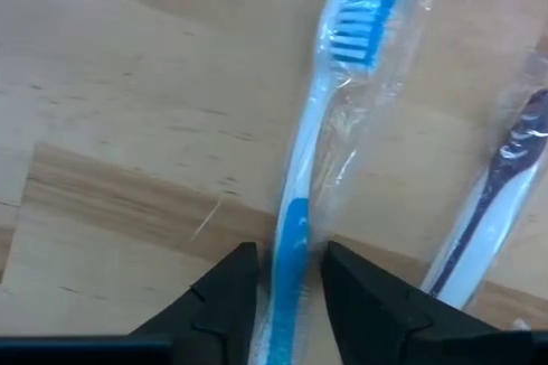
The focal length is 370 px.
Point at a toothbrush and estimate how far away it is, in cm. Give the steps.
Pixel: (494, 202)
Edges: (477, 182), (522, 207)
Apparent span = sqrt((522 - 477)^2 + (207 - 182)^2) = 51 px
Real span: about 1.6 cm
Depth = focal length * real span / apparent span = 370 * 1.6 / 51 = 11.6 cm
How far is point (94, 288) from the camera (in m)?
0.10
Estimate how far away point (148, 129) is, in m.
0.10
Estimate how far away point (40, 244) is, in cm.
10.1
